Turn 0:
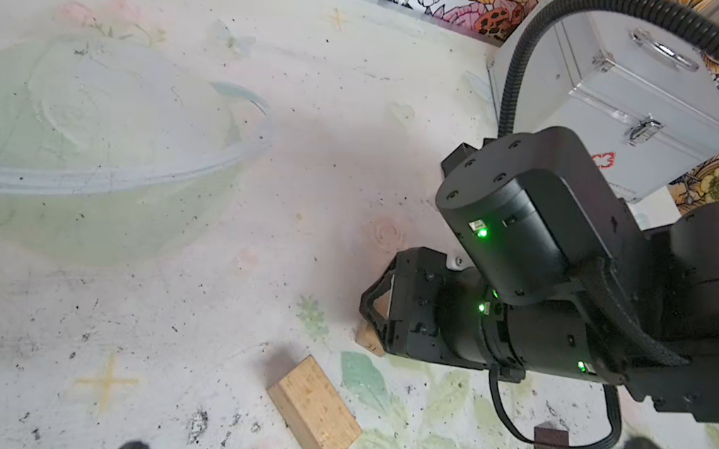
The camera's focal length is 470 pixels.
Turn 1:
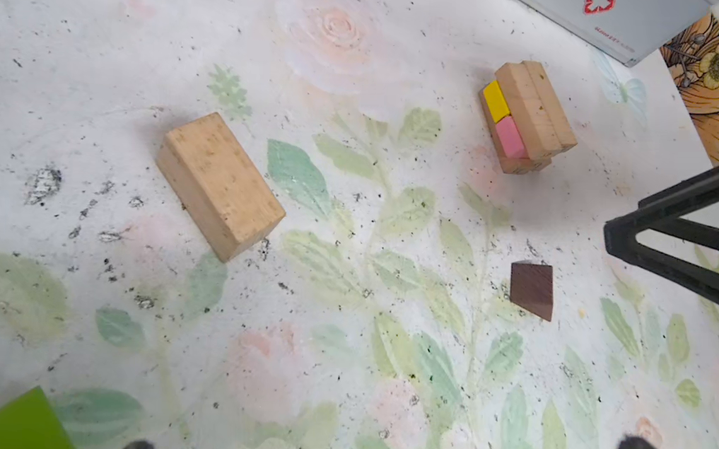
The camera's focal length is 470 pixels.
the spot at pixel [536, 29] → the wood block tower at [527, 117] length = 20.4 centimeters
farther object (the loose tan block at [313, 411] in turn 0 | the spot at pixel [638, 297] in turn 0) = The loose tan block at [313, 411] in turn 0
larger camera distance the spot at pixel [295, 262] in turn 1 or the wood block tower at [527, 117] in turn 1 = The wood block tower at [527, 117] in turn 1
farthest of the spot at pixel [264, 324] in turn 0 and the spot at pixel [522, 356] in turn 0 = The spot at pixel [264, 324] in turn 0
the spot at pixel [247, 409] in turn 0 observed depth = 33.2 centimeters
